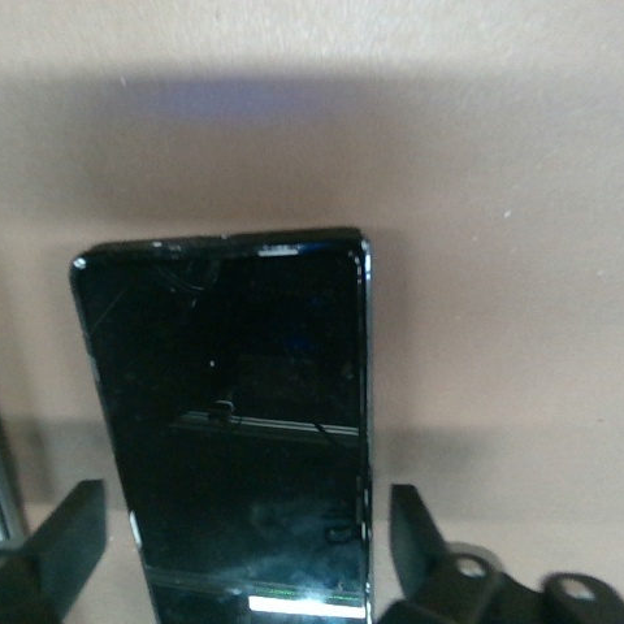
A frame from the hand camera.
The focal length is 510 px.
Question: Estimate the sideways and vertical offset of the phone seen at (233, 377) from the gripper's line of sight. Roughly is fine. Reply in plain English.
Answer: In the wrist camera view, aligning the jaws with the phone takes a move of 0.00m to the left and 0.05m up.

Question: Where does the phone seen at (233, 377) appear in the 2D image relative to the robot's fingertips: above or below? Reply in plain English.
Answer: The phone seen at (233, 377) appears above the robot's fingertips in the 2D image.

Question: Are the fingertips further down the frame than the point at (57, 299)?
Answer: Yes.

